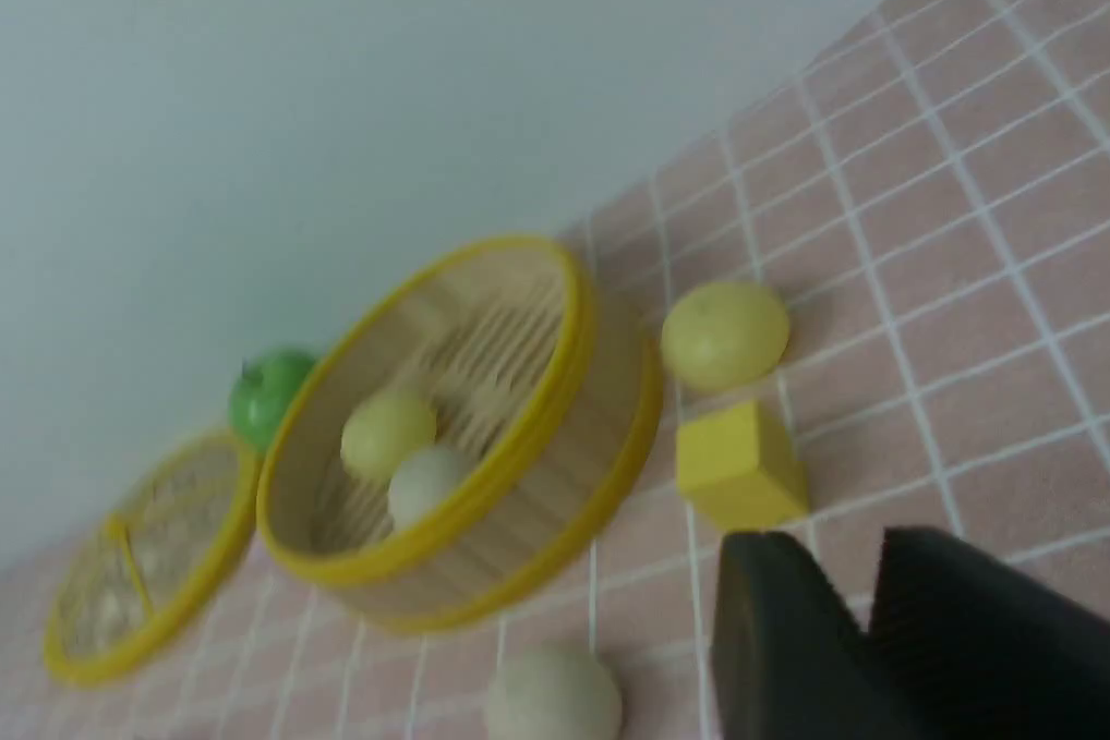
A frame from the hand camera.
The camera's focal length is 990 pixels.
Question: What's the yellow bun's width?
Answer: Approximately 5.4cm

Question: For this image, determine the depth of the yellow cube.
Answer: Approximately 35.4cm

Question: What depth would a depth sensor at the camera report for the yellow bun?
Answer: Approximately 41.5cm

